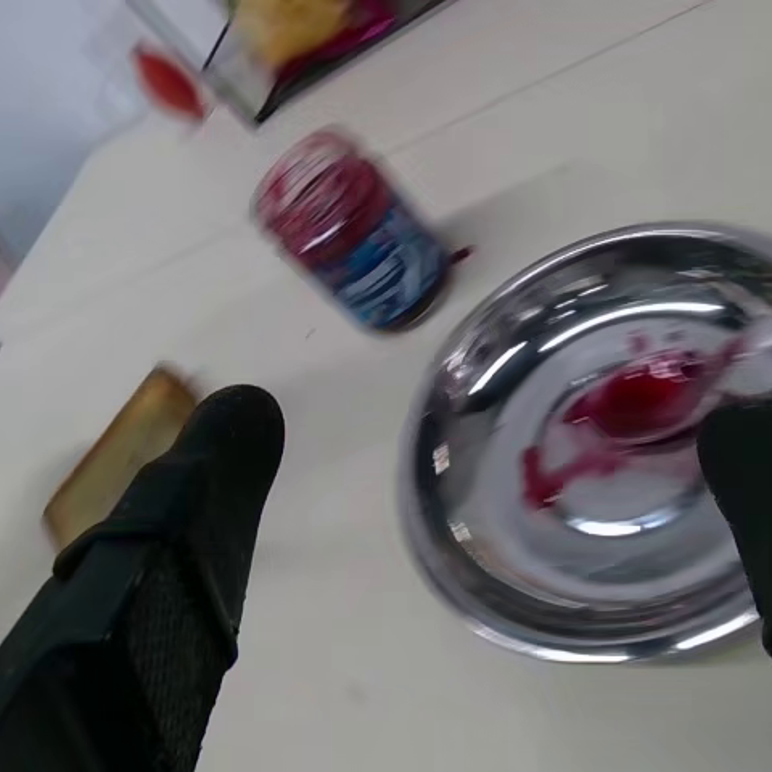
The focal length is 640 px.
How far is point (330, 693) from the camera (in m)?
0.218
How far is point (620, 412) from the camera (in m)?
0.205
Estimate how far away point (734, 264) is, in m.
0.190
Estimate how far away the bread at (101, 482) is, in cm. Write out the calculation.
Physical span ≈ 11.3 cm
Endpoints: (54, 543), (181, 381)
Span in pixels = √((181 − 54)² + (543 − 381)²) = 206 px
Depth = focal length × physical span / span in pixels = 640 × 11.3 / 206 = 35.1 cm
